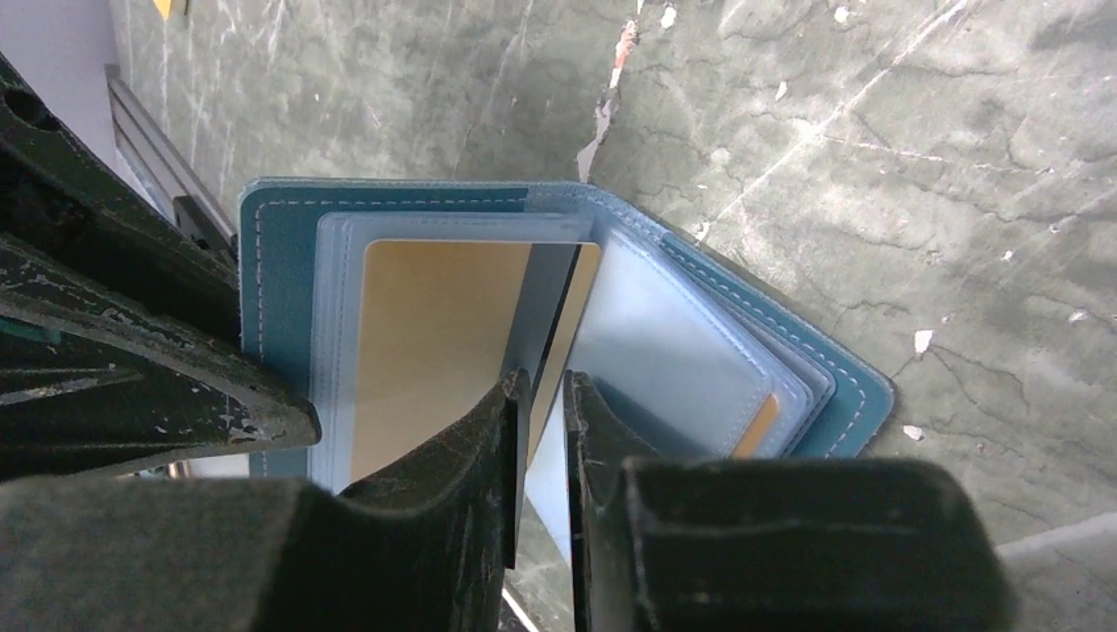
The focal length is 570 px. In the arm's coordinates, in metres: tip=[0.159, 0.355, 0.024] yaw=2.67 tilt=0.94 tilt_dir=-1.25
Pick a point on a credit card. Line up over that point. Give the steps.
Credit card: at (551, 310)
Going straight down, the gripper lands at: (549, 384)
Offset right in the image ≈ 0.005 m
Offset up in the image ≈ 0.022 m
Image right, in the arm's axes = (cos(yaw), sin(yaw)) = (cos(2.67), sin(2.67)) = (-0.891, 0.454)
Image up, in the arm's axes = (-sin(yaw), cos(yaw)) = (-0.454, -0.891)
Move = offset right × image right + offset up × image up = 0.005 × (-0.891, 0.454) + 0.022 × (-0.454, -0.891) = (-0.014, -0.017) m
Target = tip + move = (0.159, 0.355) + (-0.014, -0.017) = (0.145, 0.338) m
Distance to move = √((-0.014)² + (-0.017)²) = 0.022 m
Already lined up (within 0.02 m)? 0.022 ≥ 0.02, so no
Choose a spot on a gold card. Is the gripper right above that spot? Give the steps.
Gold card: at (427, 336)
Going straight down, the gripper lands at: (549, 384)
Offset right in the image ≈ -0.005 m
Offset up in the image ≈ 0.019 m
Image right, in the arm's axes = (cos(yaw), sin(yaw)) = (cos(2.67), sin(2.67)) = (-0.891, 0.454)
Image up, in the arm's axes = (-sin(yaw), cos(yaw)) = (-0.454, -0.891)
Move = offset right × image right + offset up × image up = -0.005 × (-0.891, 0.454) + 0.019 × (-0.454, -0.891) = (-0.004, -0.019) m
Target = tip + move = (0.159, 0.355) + (-0.004, -0.019) = (0.155, 0.336) m
Distance to move = √((-0.004)² + (-0.019)²) = 0.019 m
Lined up (within 0.02 m)? 0.019 < 0.02, so yes
